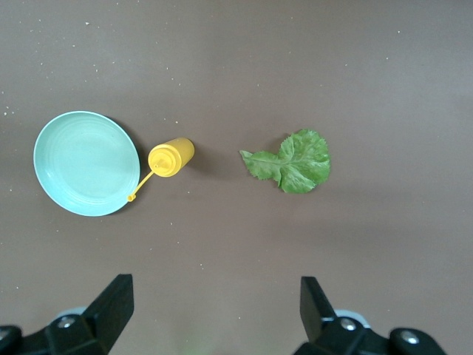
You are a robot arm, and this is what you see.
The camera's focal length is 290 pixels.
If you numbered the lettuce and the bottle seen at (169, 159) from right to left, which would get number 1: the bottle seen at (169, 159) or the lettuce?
the lettuce
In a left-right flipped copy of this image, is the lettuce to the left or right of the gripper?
left
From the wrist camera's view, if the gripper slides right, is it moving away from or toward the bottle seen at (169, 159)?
away from
